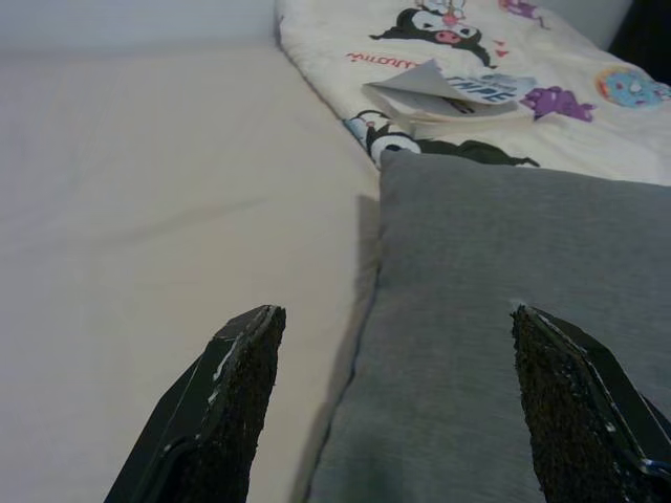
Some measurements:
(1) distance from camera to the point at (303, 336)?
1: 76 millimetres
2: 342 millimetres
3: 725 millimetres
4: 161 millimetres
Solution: 2
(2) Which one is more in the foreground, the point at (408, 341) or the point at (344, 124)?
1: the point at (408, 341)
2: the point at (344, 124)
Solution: 1
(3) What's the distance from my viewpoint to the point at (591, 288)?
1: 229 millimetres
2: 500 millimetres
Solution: 1
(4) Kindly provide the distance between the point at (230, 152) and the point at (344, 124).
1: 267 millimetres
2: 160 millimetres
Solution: 2
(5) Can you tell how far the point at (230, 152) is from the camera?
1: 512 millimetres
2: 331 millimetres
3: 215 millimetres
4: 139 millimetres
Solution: 1
